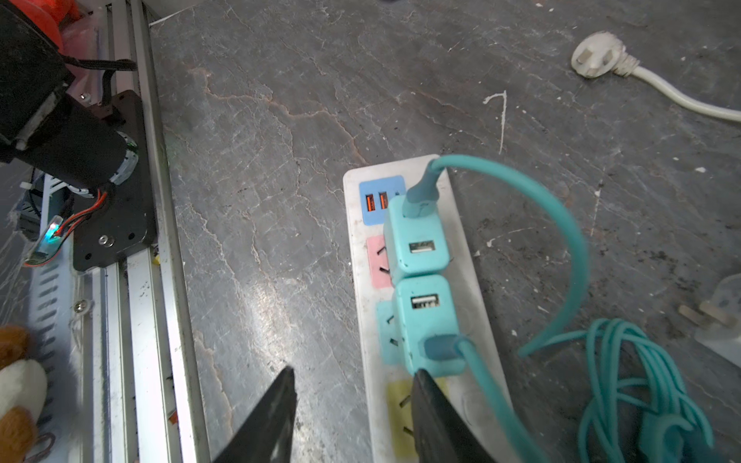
The distance from the camera to the teal adapter at pixel (423, 298) is 132mm.
The lateral offset of the white power strip from the gripper fingertips is 23mm to the right.
With respect to the gripper tips, the lateral displacement of the teal adapter at pixel (423, 298) is 36mm to the right.
